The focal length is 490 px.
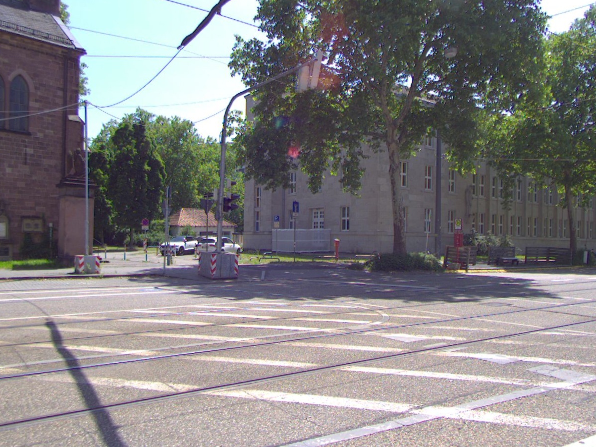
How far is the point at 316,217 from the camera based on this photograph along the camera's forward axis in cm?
4397

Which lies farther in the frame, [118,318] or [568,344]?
[118,318]

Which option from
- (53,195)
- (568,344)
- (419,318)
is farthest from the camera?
(53,195)

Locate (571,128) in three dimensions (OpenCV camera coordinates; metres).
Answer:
(18.32, -6.13, 34.24)

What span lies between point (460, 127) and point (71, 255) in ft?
64.0

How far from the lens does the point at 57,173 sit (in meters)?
21.7

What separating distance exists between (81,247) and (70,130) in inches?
292

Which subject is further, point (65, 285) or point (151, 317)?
point (65, 285)

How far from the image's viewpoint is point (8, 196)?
20316 millimetres

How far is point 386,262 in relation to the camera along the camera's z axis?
24.2m

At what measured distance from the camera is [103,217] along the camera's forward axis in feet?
192

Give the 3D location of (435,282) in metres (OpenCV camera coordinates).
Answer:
(4.60, 1.90, 16.76)

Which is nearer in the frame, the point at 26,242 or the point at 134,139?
the point at 26,242

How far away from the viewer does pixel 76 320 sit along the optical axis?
796 cm

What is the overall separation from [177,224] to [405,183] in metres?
33.7

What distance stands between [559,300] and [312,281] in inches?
286

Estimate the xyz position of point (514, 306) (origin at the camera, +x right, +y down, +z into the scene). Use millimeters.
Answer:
(4834, 1783, 11236)

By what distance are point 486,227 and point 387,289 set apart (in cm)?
3717

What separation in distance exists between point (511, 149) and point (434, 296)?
29.3 metres

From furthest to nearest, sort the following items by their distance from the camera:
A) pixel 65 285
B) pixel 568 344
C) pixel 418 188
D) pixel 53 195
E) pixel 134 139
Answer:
pixel 134 139 → pixel 418 188 → pixel 53 195 → pixel 65 285 → pixel 568 344

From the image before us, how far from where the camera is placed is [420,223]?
4166cm

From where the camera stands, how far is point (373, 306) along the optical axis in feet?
34.7

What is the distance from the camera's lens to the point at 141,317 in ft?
27.1
